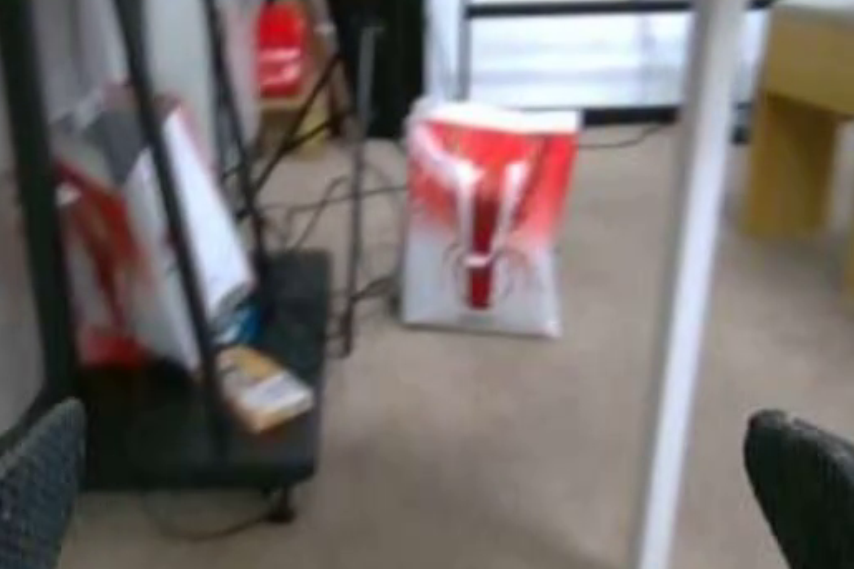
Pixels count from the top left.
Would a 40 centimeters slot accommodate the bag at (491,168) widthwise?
yes
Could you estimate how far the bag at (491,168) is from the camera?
54.9 inches
